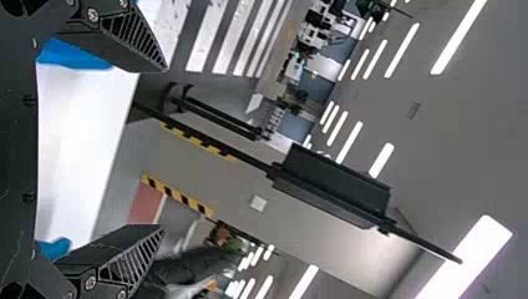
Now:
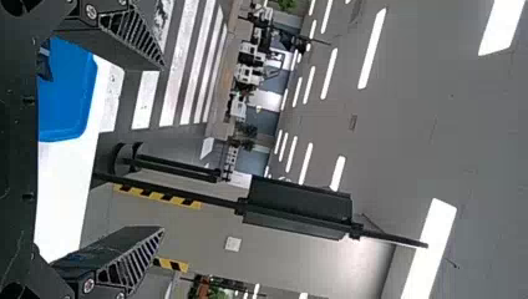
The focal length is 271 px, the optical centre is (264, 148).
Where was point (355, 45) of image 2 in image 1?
[442, 22]
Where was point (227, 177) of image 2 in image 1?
[267, 136]
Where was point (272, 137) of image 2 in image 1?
[321, 107]
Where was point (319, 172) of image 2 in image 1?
[361, 154]
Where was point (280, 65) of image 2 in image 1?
[349, 32]
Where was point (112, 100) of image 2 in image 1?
[172, 37]
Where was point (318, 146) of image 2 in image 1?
[367, 127]
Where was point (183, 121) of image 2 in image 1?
[236, 72]
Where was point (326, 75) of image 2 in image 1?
[398, 52]
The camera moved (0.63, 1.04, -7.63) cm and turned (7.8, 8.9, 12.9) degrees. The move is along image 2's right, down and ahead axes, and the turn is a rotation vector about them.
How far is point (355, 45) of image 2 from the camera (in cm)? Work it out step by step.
Match in image 1: (442, 22)
Lens distortion: small
Without the rotation = (442, 22) rotated by (-7.8, -8.9, -12.9) degrees = (356, 45)
Shift in x = 356 − 355 = 1 px, too small to triangulate
Depth ≈ 493.3 cm
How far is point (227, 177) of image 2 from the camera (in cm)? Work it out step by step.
Match in image 1: (267, 136)
Lens distortion: small
Without the rotation = (267, 136) rotated by (-7.8, -8.9, -12.9) degrees = (226, 177)
Shift in x = 226 − 227 = -1 px, too small to triangulate
Depth ≈ 1117.2 cm
